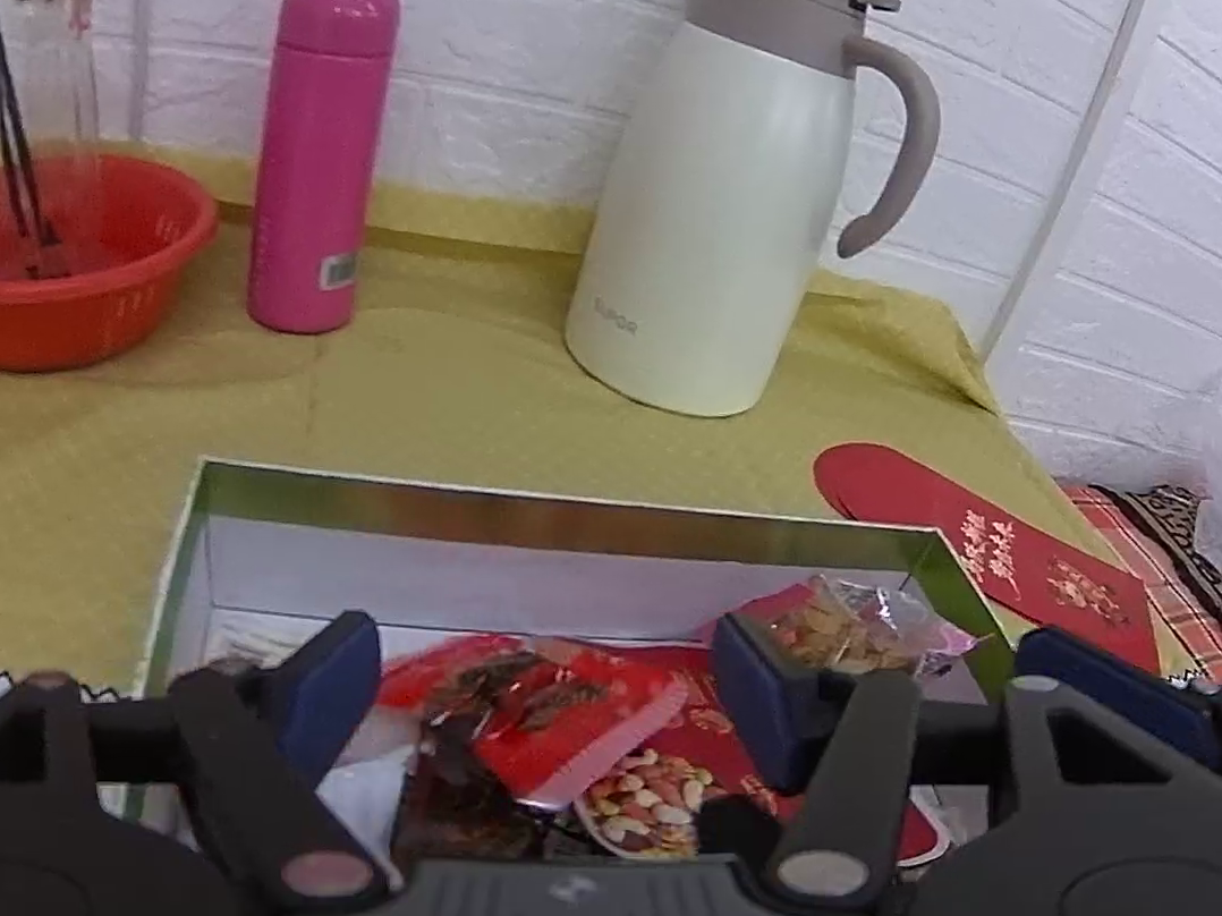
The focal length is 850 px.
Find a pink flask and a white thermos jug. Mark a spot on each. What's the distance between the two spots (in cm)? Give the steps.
Pink flask: pixel (320, 146), depth: about 40.0 cm
White thermos jug: pixel (733, 179), depth: about 42.4 cm
Offset across the image: about 21.2 cm
Depth offset = 42.4 - 40.0 = 2.4 cm
Total distance = sqrt(offset across the image^2 + depth offset^2) = sqrt(21.2^2 + 2.4^2) = 21.3 cm
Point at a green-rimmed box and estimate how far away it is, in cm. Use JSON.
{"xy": [553, 502], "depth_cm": 27.6}
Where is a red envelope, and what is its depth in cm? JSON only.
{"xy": [994, 554], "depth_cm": 44.4}
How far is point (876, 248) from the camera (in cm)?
59.9
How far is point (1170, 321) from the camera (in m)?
0.695
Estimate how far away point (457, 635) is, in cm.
30.1
